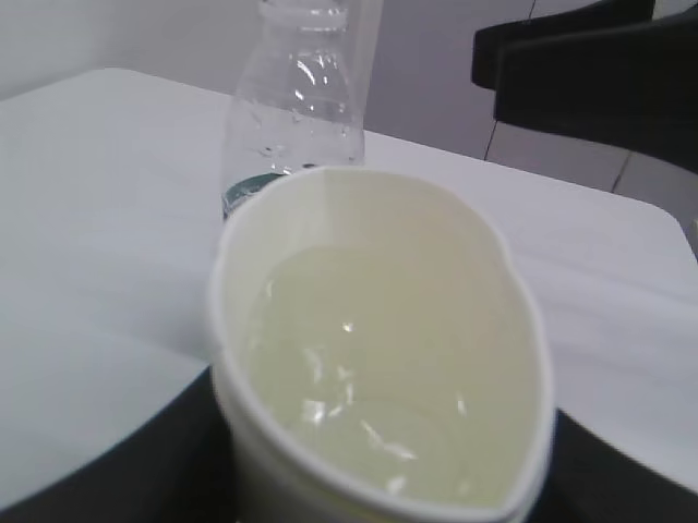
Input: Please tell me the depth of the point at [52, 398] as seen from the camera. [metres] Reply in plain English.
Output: The depth of the point at [52, 398] is 0.226 m.
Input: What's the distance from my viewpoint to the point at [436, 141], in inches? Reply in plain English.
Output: Relative to the camera, the point at [436, 141] sits at a depth of 66.3 in.
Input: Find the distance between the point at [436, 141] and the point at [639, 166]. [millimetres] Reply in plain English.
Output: The straight-line distance between the point at [436, 141] and the point at [639, 166] is 652 mm.
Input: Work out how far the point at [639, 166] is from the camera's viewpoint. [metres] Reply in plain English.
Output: The camera is separated from the point at [639, 166] by 1.718 m.
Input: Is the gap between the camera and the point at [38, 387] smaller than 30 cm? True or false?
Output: True.
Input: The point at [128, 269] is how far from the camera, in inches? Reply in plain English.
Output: Along the camera's viewing axis, the point at [128, 269] is 12.0 in out.
